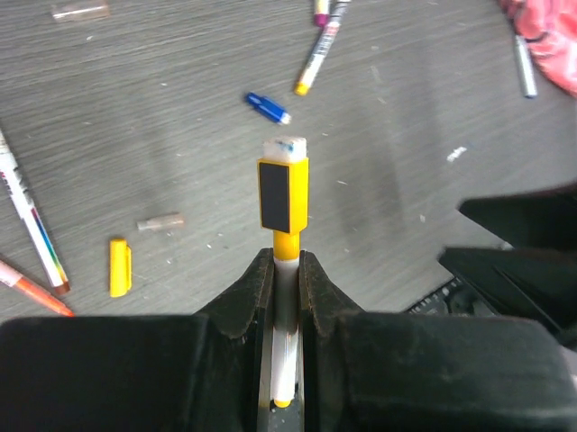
Prompt: Estimate how far from the lens the spot at <453, 61> is. (Unit: cm) Just the number.
Response: 39.9

Prompt: Compute the norm of the vector from the spot at <242, 291> to the spot at <472, 19>. (Unit: cm) Just the number.
Response: 45.6

Prompt: When you look at this photo, can you tell me which of the two, the spot at <384, 72> or the spot at <123, 74>, is positioned farther away from the camera that took it?
Response: spot at <384, 72>

Prompt: Looking at this photo, what's the depth of the spot at <182, 83>? (Unit: cm) Just the number.
Response: 26.9

Prompt: What depth does the camera see the spot at <242, 291> at? (Unit: cm) Just the number.
Response: 9.7

Prompt: What's the distance from my viewpoint to the spot at <163, 301>? (Unit: cm) Just the number.
Response: 28.6

Prompt: How far apart, point to point, are the spot at <123, 74> and the spot at <182, 83>? (Unit: cm) Just the number.
Response: 4.2

